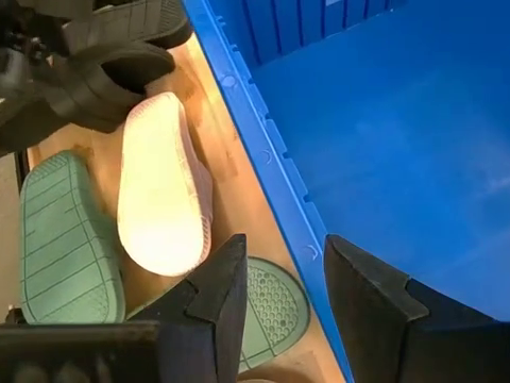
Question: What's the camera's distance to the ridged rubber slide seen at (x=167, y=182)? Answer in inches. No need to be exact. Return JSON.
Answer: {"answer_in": 15}

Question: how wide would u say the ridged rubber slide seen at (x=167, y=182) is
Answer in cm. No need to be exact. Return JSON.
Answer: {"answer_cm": 10}

